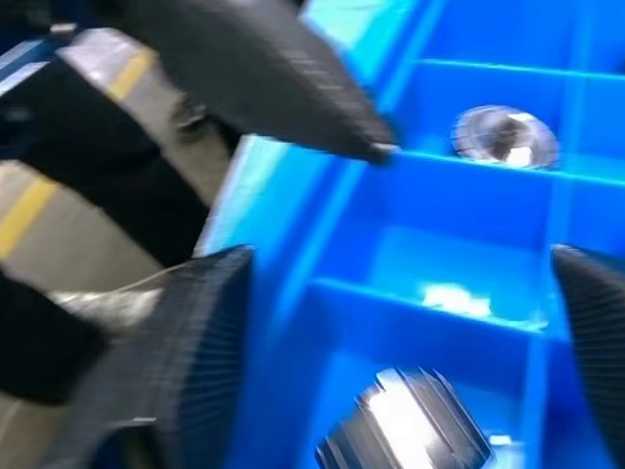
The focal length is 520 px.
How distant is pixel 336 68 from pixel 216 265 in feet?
0.133

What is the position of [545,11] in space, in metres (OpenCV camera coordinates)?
(0.092, -0.088, 0.193)

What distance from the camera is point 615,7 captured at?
0.182m

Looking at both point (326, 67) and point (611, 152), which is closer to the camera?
point (326, 67)

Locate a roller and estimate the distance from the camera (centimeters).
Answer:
(404, 434), 11.5 centimeters

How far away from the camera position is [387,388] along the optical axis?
0.393ft

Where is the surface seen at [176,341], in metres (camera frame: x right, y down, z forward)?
(-0.018, 0.014, 0.071)

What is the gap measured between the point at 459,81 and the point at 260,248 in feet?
0.349

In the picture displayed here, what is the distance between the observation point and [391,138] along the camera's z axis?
79 millimetres

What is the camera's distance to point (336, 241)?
146 millimetres

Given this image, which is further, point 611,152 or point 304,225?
point 611,152

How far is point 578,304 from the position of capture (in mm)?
92

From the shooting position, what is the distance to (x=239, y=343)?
9.0 centimetres

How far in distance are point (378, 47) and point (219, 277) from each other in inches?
4.77

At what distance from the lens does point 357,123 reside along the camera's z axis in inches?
3.09

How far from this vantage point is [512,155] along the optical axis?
0.171 meters

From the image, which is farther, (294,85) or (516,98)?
(516,98)

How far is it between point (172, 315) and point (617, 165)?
0.571ft
